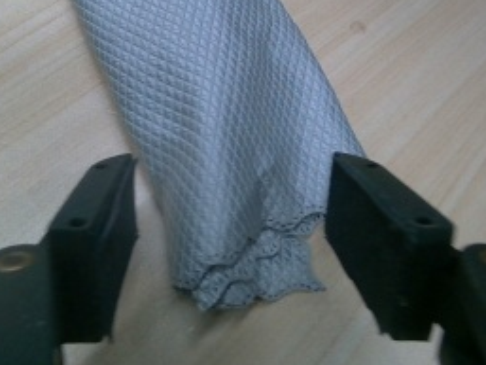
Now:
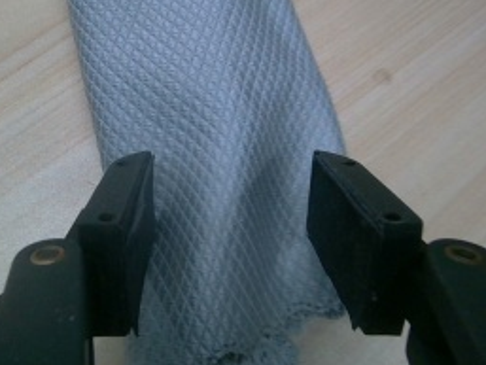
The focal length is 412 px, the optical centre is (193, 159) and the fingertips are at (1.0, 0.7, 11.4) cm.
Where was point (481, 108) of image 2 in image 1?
[442, 49]
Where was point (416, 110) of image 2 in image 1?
[389, 52]
